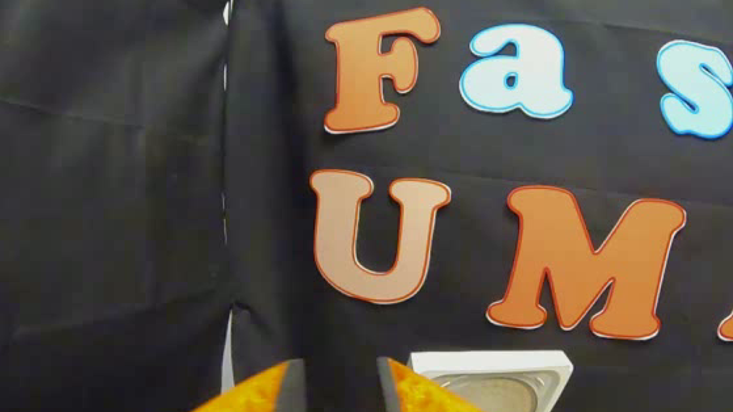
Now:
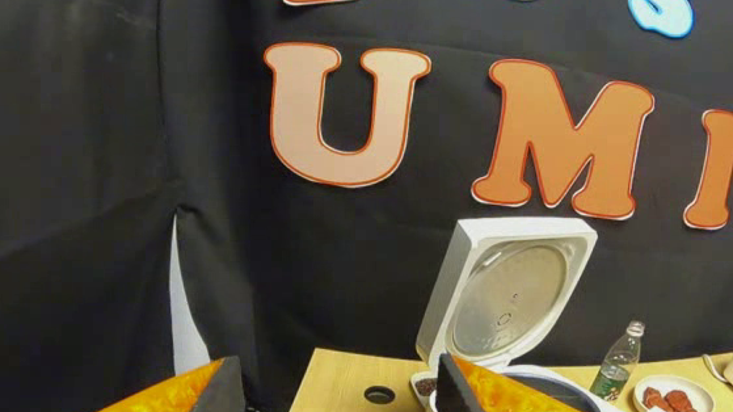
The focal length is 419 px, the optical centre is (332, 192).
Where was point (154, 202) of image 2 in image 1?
[211, 297]
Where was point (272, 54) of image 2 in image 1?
[316, 179]
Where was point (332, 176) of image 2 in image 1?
[364, 292]
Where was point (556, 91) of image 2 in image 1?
[576, 216]
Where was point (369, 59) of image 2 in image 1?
[396, 189]
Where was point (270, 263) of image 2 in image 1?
[311, 359]
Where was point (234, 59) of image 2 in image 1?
[289, 175]
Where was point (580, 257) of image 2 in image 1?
[553, 387]
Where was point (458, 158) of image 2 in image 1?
[475, 282]
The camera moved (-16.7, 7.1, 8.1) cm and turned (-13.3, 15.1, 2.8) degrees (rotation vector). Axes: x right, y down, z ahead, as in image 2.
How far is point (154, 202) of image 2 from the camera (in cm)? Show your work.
Same point in image 1: (211, 297)
Lens distortion: too large to triangulate
Depth by eye ≈ 81.5 cm
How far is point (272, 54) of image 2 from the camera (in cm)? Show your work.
Same point in image 1: (316, 179)
Lens distortion: too large to triangulate
Depth by eye ≈ 82.4 cm
